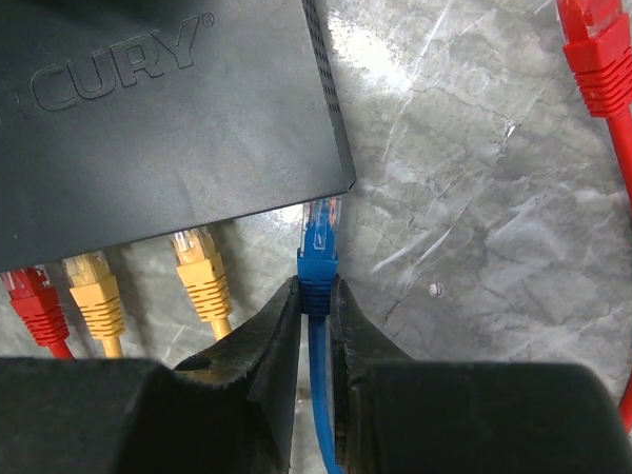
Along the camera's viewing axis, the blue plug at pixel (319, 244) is 5.2 in out.
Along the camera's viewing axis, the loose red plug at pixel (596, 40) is 3.7 in out.
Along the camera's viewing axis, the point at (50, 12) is 4.7 in out.
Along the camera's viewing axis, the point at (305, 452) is 6.9 in out.
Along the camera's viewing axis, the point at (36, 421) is 1.3 in out.
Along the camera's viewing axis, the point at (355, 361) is 3.0 in out.
